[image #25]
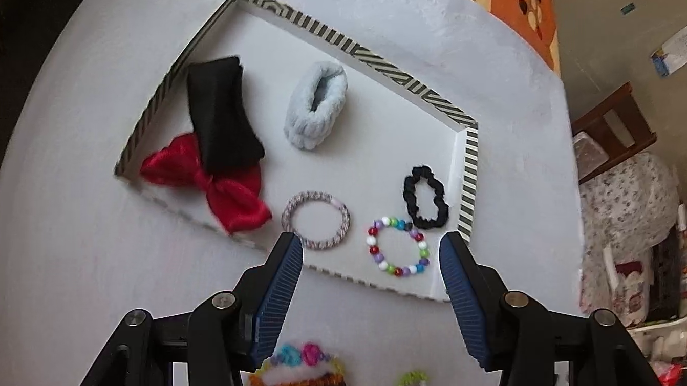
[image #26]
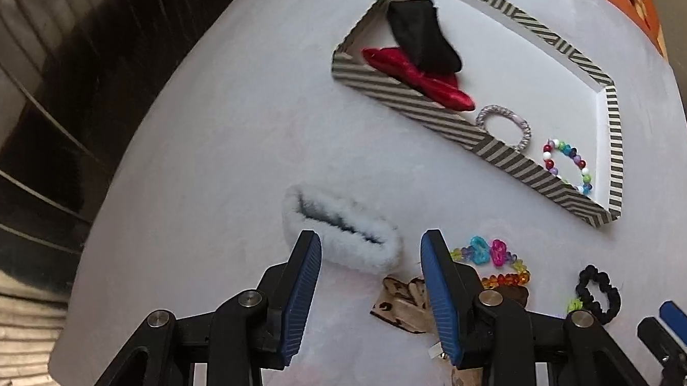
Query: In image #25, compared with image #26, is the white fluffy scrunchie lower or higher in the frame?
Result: Higher.
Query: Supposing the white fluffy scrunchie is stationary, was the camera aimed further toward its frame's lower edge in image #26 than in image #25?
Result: No.
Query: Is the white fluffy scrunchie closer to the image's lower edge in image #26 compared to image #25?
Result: Yes.
